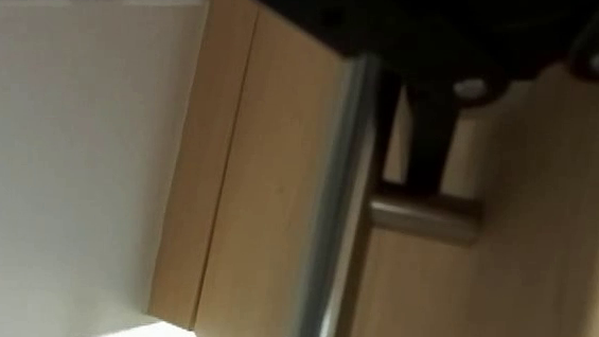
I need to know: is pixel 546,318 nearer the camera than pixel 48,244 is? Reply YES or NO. YES
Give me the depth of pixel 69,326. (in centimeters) 50.8
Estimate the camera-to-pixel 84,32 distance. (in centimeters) 48.6
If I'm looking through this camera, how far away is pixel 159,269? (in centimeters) 54.4
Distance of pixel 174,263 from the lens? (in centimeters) 52.7
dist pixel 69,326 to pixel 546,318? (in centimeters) 43.5
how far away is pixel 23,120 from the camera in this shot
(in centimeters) 47.0
